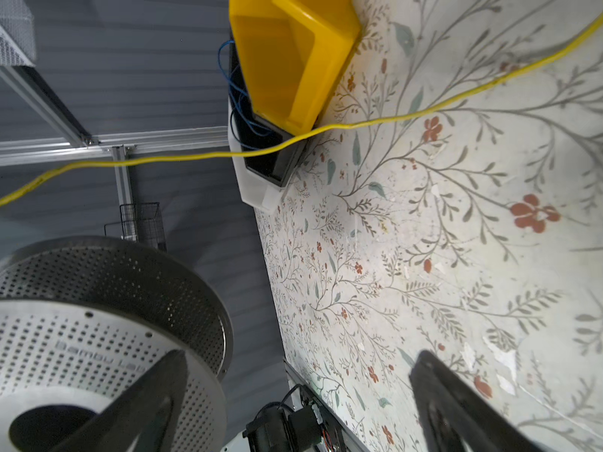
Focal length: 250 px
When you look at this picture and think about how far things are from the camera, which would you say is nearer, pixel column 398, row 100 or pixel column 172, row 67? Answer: pixel column 398, row 100
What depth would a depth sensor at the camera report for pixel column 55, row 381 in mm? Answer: 139
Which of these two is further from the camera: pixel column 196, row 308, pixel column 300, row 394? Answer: pixel column 300, row 394
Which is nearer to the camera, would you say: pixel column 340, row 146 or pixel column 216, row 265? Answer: pixel column 340, row 146
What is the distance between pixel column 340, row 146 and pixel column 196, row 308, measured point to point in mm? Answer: 208
